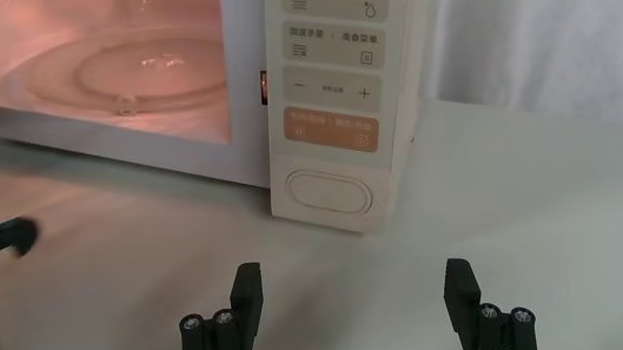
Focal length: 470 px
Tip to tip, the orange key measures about 6 centimeters.
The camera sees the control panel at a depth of 30 centimeters.
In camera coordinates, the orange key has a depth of 28 centimeters.
